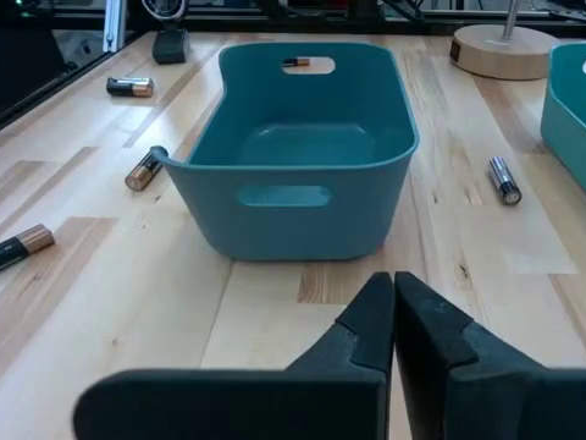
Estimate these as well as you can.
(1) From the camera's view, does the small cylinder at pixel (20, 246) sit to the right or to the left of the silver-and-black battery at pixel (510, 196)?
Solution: left
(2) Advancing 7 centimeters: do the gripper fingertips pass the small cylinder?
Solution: no
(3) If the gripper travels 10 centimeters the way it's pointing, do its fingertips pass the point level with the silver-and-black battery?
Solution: no
